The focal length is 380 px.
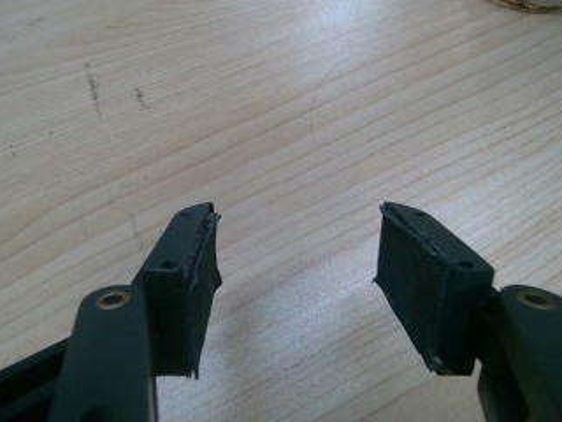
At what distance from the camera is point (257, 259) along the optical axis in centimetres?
14.0

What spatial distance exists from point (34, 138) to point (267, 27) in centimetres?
13.0

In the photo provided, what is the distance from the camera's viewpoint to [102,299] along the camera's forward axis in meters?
0.066

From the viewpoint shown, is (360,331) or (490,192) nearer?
(360,331)

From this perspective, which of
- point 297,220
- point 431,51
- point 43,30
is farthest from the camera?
point 43,30

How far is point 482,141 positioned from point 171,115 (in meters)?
0.136

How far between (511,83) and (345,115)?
0.077 metres

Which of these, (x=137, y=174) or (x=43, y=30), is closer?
(x=137, y=174)

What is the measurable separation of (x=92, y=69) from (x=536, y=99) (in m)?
0.212

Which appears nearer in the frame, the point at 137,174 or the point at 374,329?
the point at 374,329

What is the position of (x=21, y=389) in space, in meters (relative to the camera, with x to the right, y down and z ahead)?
(-0.043, 0.029, 0.060)

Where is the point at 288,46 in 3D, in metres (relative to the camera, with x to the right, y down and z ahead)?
(0.004, -0.084, 0.195)

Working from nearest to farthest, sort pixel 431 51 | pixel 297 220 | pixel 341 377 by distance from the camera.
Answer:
pixel 341 377
pixel 297 220
pixel 431 51

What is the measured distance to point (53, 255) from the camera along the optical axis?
0.143 m

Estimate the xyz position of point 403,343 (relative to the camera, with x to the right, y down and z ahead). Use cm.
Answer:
(3.9, 4.3, 12.5)

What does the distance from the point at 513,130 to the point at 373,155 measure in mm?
60

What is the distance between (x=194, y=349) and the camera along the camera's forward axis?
0.075 m

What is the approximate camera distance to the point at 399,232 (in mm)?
91

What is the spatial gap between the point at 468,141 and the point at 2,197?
0.199 meters

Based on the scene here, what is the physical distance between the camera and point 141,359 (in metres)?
0.053

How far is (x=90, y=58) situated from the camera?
0.645ft

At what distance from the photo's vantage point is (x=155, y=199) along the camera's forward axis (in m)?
0.154

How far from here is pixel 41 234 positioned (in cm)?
14.8
